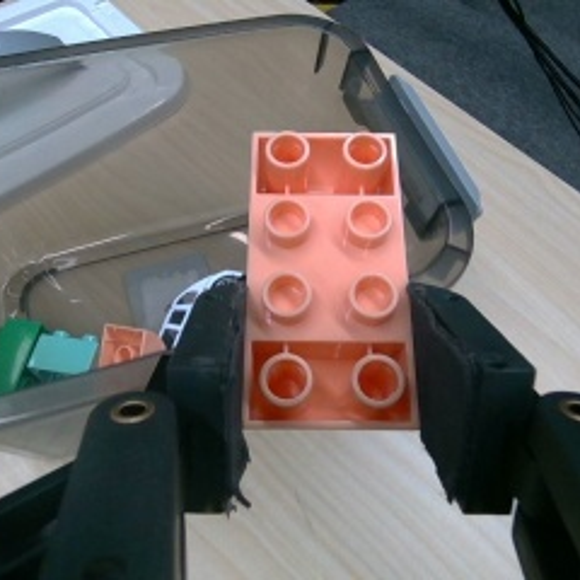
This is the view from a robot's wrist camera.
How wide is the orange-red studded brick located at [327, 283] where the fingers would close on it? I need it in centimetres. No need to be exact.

About 3 cm

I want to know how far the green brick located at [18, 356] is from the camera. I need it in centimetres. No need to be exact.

About 26 cm

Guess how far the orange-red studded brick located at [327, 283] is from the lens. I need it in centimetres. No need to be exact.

About 12 cm

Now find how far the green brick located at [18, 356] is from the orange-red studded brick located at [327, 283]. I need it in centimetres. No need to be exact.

About 21 cm

